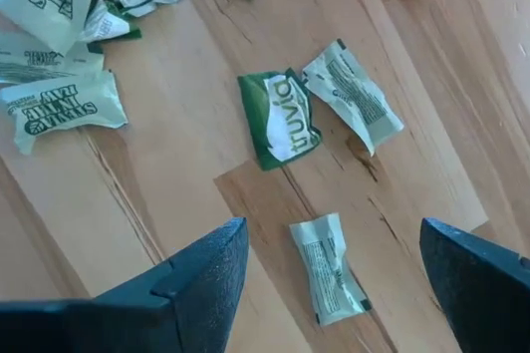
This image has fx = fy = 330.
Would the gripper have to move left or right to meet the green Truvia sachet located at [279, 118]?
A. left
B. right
A. left
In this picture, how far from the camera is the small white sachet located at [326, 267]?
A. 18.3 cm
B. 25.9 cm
A. 18.3 cm
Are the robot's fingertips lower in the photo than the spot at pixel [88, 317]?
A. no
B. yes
A. no
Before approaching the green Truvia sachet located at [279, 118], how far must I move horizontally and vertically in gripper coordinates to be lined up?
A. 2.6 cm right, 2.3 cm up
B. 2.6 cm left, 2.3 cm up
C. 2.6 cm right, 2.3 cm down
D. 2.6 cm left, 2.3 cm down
B. 2.6 cm left, 2.3 cm up
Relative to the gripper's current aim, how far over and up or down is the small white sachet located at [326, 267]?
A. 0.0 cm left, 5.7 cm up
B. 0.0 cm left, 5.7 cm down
B. 0.0 cm left, 5.7 cm down
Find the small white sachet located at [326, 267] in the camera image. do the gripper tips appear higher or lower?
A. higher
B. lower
A. higher
